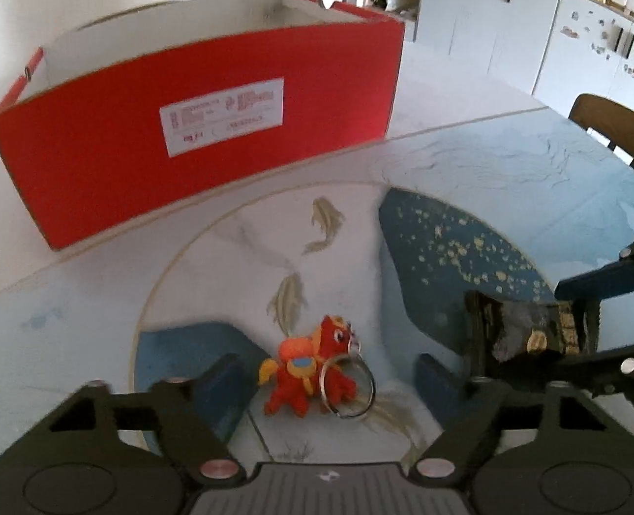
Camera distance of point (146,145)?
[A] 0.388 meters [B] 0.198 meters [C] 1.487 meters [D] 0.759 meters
B
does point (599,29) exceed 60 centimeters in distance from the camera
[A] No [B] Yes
B
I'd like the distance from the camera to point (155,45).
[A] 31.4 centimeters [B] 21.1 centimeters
A
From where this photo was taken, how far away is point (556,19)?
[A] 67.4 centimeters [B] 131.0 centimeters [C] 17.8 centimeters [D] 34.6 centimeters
B
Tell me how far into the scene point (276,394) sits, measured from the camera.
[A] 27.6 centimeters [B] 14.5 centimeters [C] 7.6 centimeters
B
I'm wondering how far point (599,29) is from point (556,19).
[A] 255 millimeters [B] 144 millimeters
A
